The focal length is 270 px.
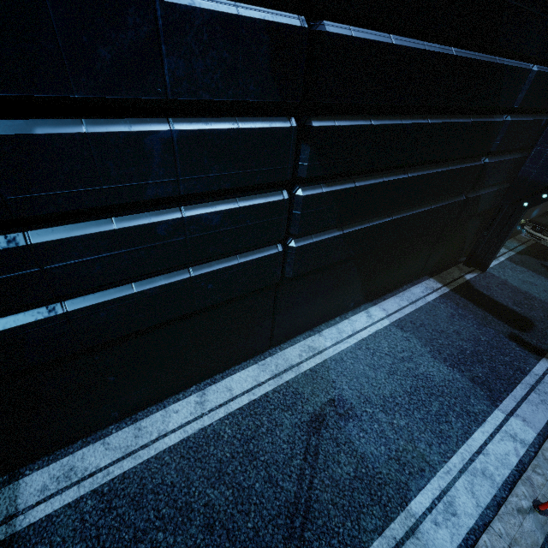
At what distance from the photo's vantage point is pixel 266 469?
15.4ft

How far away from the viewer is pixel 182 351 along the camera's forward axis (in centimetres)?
498

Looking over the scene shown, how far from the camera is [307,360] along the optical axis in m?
6.51

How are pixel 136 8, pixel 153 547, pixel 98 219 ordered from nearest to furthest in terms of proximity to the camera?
pixel 136 8 → pixel 98 219 → pixel 153 547

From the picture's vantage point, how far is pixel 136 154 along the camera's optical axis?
2717 mm

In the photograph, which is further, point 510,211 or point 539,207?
point 539,207

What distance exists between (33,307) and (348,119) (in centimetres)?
467

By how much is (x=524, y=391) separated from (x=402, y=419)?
3245 millimetres

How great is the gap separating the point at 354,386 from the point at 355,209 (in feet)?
12.5

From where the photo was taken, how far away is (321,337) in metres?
7.09

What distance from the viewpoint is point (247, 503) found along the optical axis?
430 centimetres

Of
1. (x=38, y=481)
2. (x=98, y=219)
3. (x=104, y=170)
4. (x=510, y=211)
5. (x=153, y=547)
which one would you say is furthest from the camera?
(x=510, y=211)

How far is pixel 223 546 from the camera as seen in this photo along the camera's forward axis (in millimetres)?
3904

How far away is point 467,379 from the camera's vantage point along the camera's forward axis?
6418 millimetres

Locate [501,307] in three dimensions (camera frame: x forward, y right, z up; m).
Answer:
(8.60, 7.14, -1.06)

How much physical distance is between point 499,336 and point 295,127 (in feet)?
26.6

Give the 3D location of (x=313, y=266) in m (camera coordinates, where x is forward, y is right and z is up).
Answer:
(5.37, 0.78, 0.14)

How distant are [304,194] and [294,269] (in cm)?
143

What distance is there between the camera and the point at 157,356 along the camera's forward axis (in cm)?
470

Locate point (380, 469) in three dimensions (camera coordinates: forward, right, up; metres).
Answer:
(4.82, 1.87, -3.44)

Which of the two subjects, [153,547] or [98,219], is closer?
[98,219]

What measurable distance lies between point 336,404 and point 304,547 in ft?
7.53
